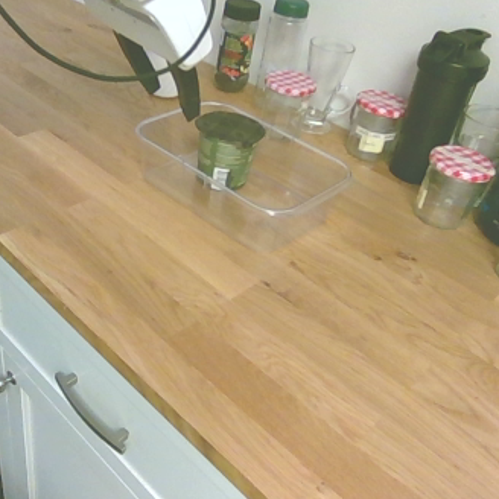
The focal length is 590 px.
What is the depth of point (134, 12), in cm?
59.0
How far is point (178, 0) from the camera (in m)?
0.530
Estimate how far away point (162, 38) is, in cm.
56.9
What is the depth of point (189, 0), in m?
0.534
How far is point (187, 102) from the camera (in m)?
0.653
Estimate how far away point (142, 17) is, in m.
0.580
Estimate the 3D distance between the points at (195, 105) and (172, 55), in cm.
9.9
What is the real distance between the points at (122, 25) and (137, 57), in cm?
6.7
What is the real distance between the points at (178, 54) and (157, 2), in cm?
5.1
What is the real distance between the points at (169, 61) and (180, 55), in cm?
5.5
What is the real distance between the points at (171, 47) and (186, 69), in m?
0.055
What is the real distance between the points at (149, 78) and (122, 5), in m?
0.127
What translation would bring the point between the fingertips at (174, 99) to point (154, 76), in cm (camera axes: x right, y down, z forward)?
-2.4, -3.2, 1.6
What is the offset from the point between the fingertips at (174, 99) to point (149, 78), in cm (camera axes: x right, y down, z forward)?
-2.9, -2.9, 1.4
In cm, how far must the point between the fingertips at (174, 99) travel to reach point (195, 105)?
5.1
